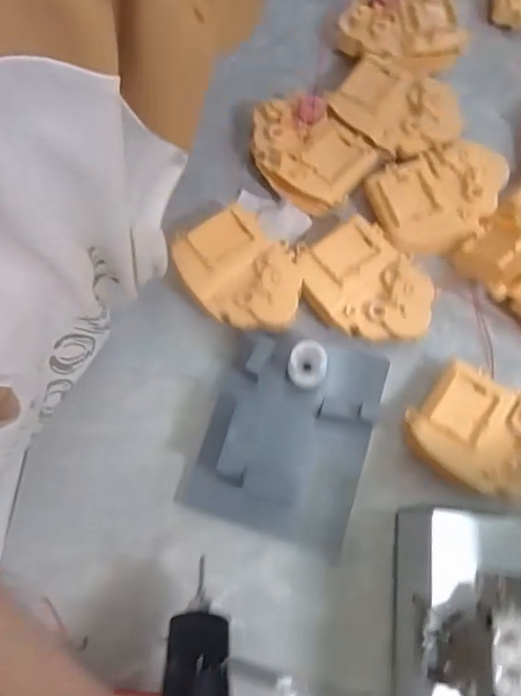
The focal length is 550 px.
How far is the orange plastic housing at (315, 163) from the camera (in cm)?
42.1
